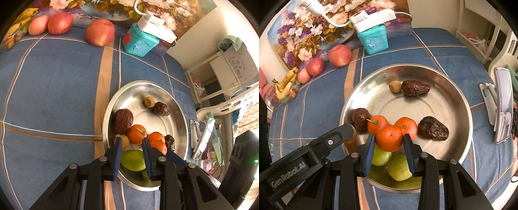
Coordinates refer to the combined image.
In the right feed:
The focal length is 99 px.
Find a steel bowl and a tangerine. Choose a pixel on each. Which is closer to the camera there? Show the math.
Steel bowl: at (453, 90), depth ≈ 15.2 cm
Tangerine: at (389, 137), depth ≈ 11.5 cm
Compare the depths: 11.5 < 15.2
Closer: tangerine
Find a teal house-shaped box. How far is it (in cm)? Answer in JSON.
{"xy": [374, 40], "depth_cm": 22.7}
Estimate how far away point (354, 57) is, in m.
0.281
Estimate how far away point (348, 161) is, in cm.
6.9
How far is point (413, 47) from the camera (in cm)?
25.0
